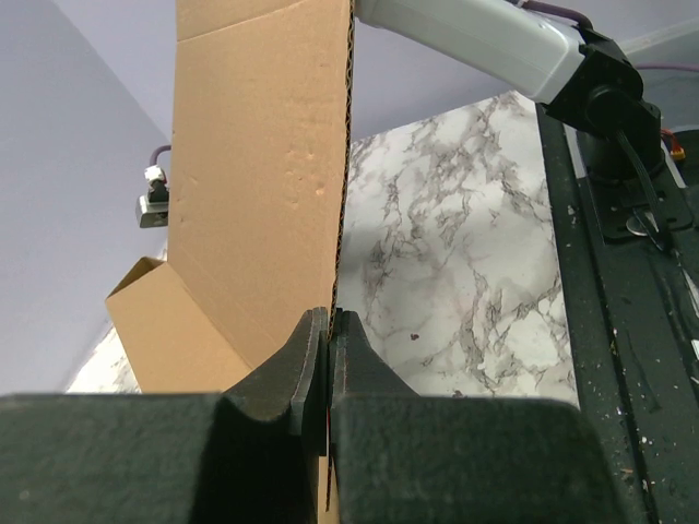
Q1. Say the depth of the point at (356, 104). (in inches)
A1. 30.6 in

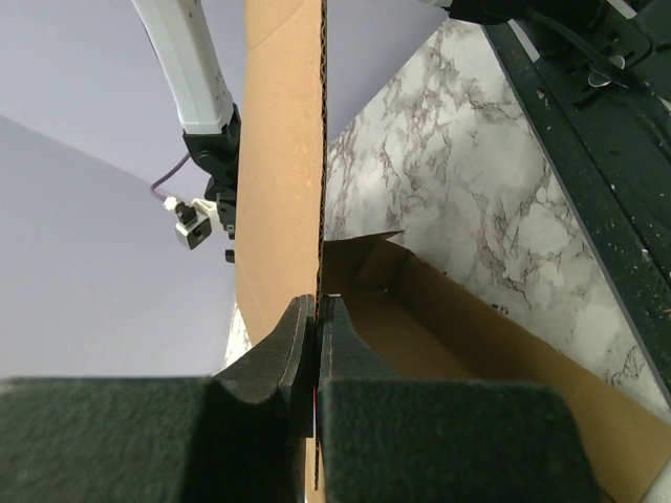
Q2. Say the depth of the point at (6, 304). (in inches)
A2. 26.2 in

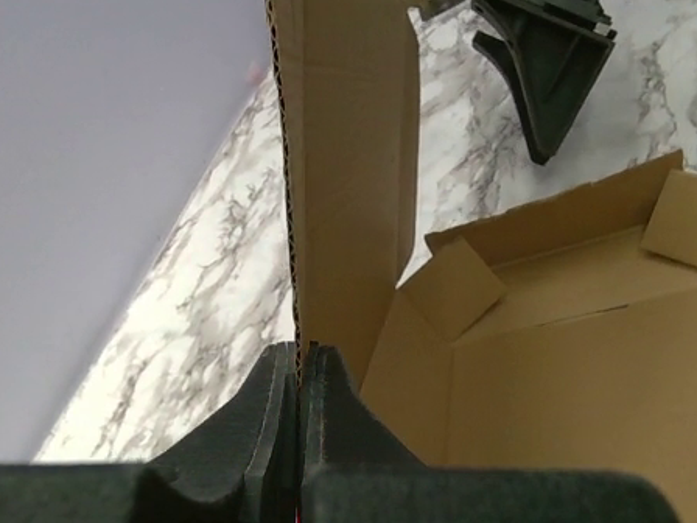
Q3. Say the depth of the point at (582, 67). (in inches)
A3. 16.5 in

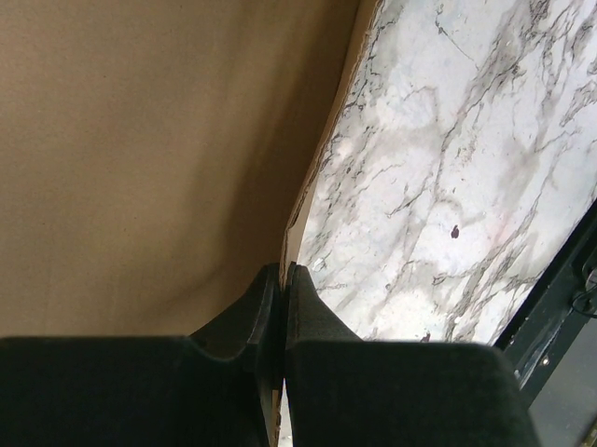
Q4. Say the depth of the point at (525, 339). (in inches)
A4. 13.7 in

